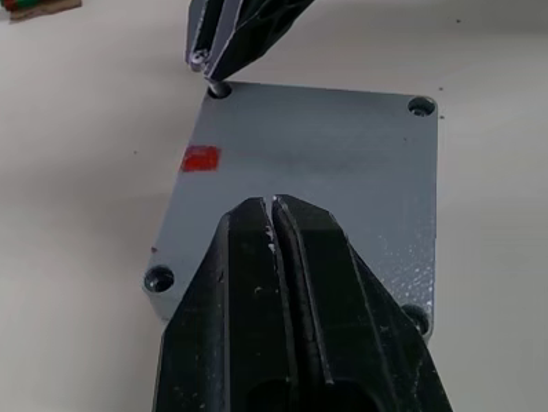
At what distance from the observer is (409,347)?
0.211 feet

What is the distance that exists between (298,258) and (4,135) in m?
0.218

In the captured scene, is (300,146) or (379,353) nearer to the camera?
(379,353)

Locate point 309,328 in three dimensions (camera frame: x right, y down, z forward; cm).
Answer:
(0.4, 1.4, 6.4)

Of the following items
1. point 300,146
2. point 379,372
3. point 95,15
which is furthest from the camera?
point 95,15

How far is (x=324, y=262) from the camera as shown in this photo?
0.071 metres

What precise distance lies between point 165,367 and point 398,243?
0.084 m

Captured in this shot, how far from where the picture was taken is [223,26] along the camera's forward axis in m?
0.151

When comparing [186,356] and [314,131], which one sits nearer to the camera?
[186,356]

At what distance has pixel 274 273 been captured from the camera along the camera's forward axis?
70mm

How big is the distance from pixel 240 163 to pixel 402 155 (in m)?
0.043

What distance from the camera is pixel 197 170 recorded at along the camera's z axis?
152 mm

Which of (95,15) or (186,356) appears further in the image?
(95,15)

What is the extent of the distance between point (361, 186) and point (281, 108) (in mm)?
33

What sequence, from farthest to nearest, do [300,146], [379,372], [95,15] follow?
1. [95,15]
2. [300,146]
3. [379,372]

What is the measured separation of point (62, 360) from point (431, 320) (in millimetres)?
127

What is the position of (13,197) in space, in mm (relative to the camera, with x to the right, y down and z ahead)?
(-113, -3, 222)

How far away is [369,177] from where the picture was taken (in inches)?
5.60

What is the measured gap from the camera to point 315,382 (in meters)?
0.060

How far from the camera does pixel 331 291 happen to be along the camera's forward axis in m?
0.067

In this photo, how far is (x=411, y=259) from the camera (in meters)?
0.130

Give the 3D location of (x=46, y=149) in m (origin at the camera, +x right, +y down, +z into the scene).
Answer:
(-0.104, -0.026, 0.235)
